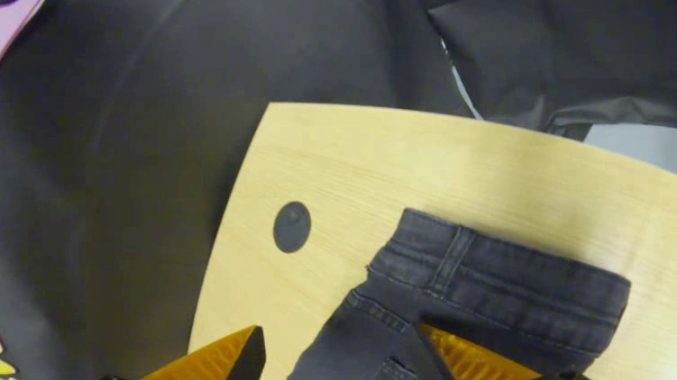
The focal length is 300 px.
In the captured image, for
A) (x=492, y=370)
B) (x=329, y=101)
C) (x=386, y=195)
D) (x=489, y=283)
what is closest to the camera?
(x=492, y=370)

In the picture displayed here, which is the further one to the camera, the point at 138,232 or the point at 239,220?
the point at 239,220

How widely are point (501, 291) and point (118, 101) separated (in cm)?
39.2

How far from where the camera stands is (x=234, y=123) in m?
0.37

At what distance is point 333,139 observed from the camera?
0.977 feet

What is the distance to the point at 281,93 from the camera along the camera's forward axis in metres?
0.40

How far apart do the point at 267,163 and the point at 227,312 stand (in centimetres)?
23.4

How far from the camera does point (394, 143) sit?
0.820 ft

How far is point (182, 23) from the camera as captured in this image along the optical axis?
9.97 inches

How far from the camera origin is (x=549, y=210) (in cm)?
15.4

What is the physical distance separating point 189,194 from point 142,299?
18.3cm

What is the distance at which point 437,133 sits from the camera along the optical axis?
0.742ft

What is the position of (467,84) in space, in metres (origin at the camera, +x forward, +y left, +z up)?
(0.683, -0.349, 0.333)

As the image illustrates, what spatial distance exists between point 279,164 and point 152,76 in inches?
7.93

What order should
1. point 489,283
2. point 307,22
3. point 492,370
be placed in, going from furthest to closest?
1. point 307,22
2. point 489,283
3. point 492,370

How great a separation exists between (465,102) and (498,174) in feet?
2.27

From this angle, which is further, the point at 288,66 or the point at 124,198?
the point at 288,66

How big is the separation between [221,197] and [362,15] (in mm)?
376

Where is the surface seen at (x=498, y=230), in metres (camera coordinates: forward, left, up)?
(0.174, -0.110, -0.029)

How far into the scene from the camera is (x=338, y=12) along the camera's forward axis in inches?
13.63

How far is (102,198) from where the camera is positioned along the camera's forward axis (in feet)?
0.80

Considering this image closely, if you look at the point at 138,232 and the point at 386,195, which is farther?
the point at 138,232

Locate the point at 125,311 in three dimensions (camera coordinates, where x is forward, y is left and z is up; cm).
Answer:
(28.0, 29.2, -18.0)
